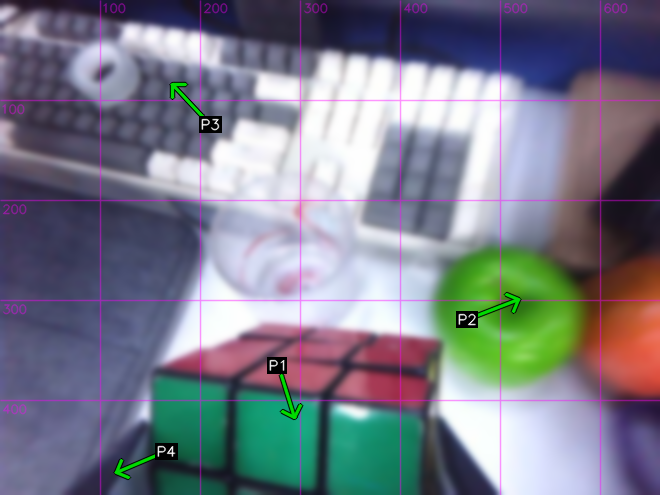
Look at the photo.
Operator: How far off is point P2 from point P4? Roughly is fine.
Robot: 224 mm
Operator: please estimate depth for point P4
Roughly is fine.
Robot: 79 mm
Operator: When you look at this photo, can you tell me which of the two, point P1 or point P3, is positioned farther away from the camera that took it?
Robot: point P3
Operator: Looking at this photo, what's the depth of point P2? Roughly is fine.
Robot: 256 mm
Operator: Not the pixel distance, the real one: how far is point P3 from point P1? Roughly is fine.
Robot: 330 mm
